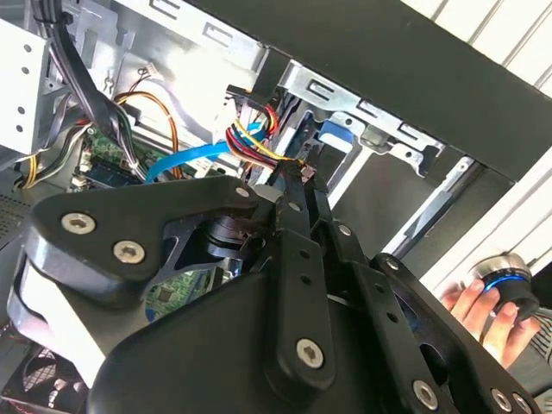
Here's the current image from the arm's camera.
Input: How much distance separates the camera from the point at (535, 259) in cm? Roughly is fine. Format: JSON
Output: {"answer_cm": 41}
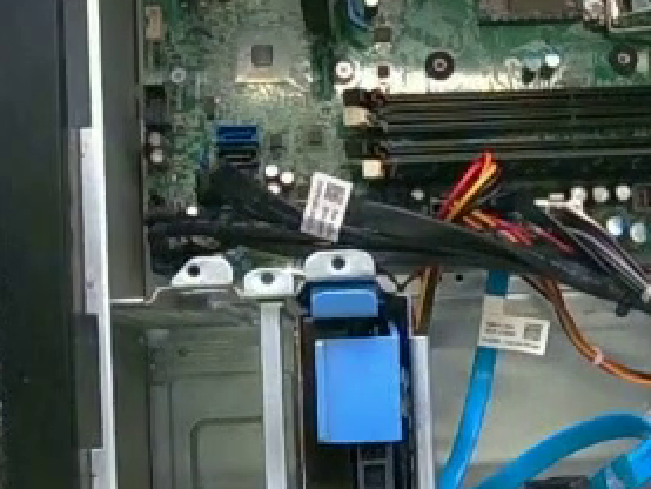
Input: How much distance separates the camera from the point at (356, 292) in cm? Roughly is fine. Format: JSON
Output: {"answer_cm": 23}
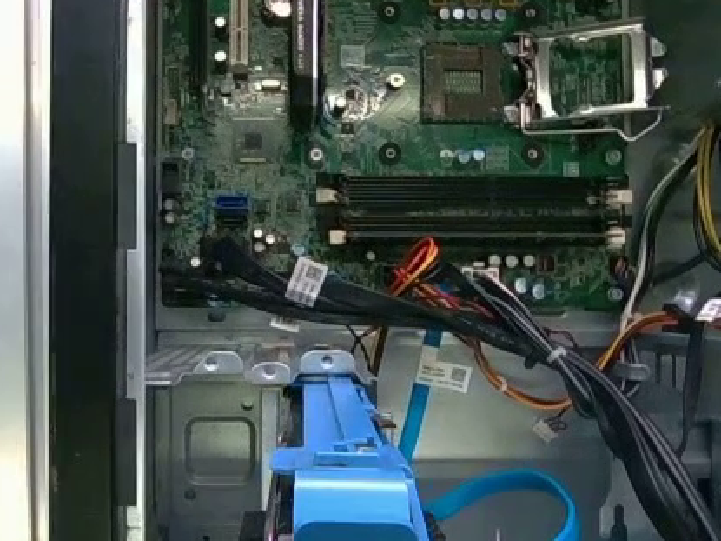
Input: How much distance separates the camera from the point at (518, 98) in cm? Roughly is fine. Format: JSON
Output: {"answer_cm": 37}
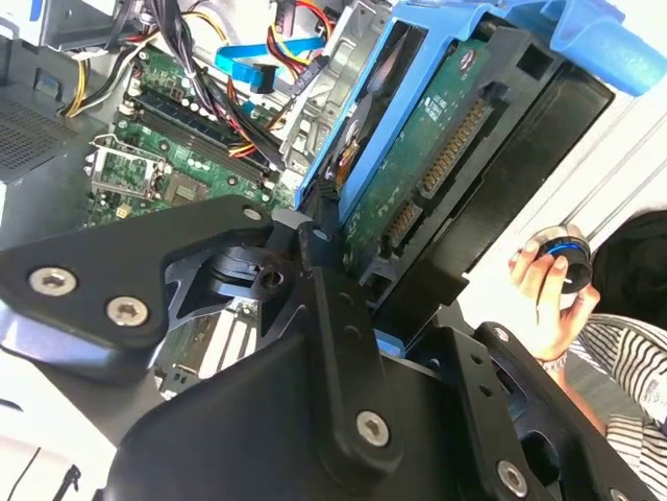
Input: How much distance separates the camera from the point at (33, 98) in cm? Roughly is fine. Format: JSON
Output: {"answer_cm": 39}
